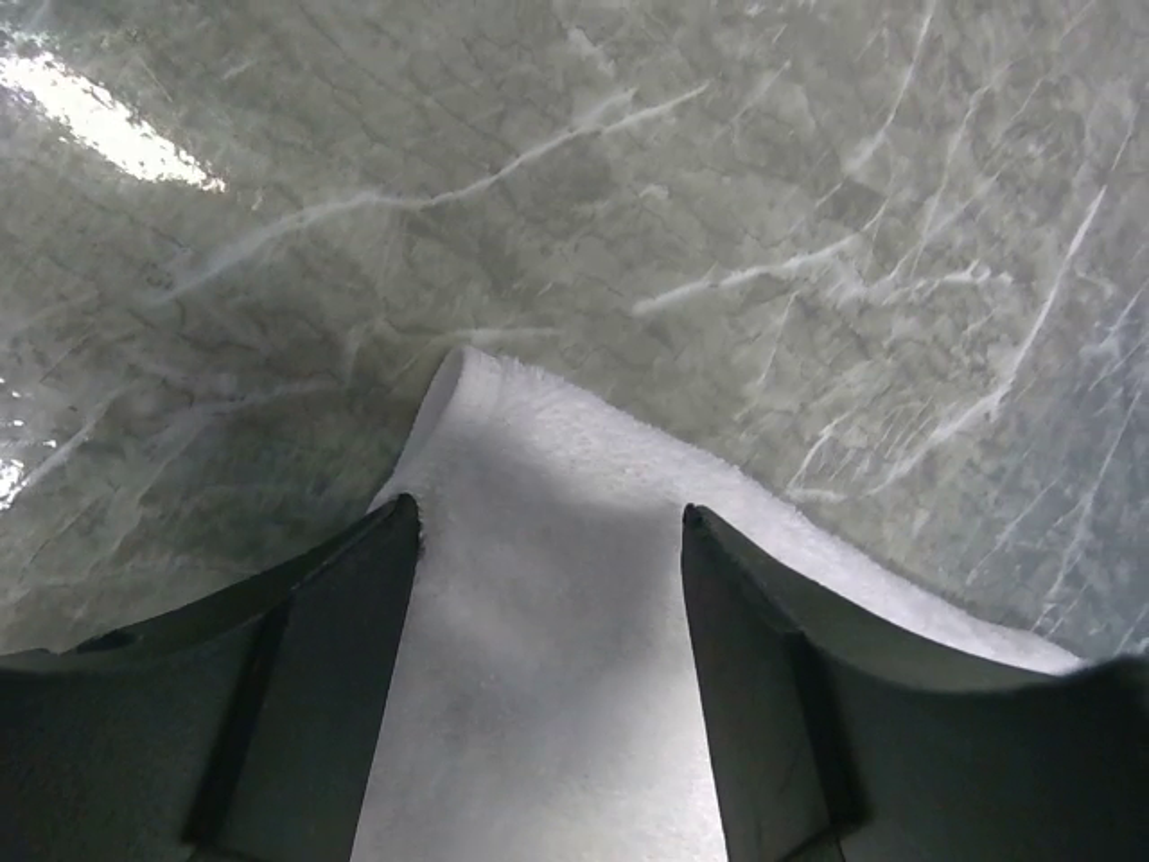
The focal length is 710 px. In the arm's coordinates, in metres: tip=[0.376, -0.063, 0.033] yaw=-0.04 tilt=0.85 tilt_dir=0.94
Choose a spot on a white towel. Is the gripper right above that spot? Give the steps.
White towel: pixel (544, 735)
Spot straight below the gripper: (544, 518)
Offset right in the picture ~ 0.001 m
Offset up in the picture ~ -0.053 m
Picture right, in the arm's axes = (cos(yaw), sin(yaw)) = (cos(-0.04), sin(-0.04)) = (0.999, -0.040)
Picture up, in the arm's axes = (-sin(yaw), cos(yaw)) = (0.040, 0.999)
Move = offset right * picture right + offset up * picture up = 0.001 * (0.999, -0.040) + (-0.053) * (0.040, 0.999) = (-0.001, -0.053) m
New position = tip + move = (0.376, -0.063) + (-0.001, -0.053) = (0.375, -0.116) m
Length of the move = sqrt((-0.001)**2 + (-0.053)**2) = 0.053 m
Lined up (within 0.02 m)? 0.053 >= 0.02, so no
